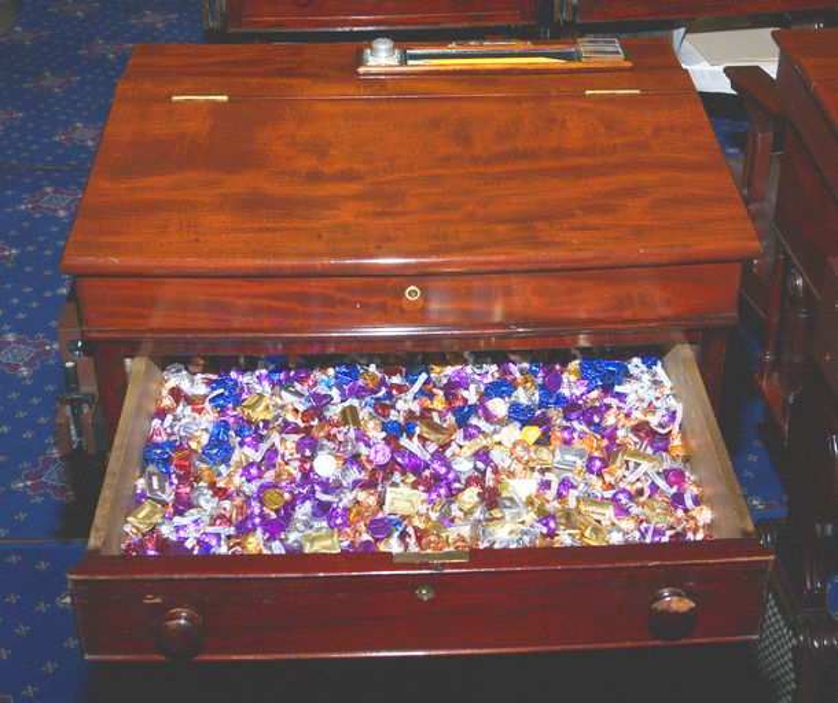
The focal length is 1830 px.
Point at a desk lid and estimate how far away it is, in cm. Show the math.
Position in the image: (397, 166)
Endpoints: (95, 166), (727, 172)
Apparent size = √((727 − 95)² + (172 − 166)²) = 632 px
Real size ≈ 68.0 cm
Depth = focal length × real size / apparent size = 1830 × 68.0 / 632 = 196.9 cm
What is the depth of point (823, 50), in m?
2.172
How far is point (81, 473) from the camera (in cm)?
247.6
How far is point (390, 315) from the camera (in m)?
1.913
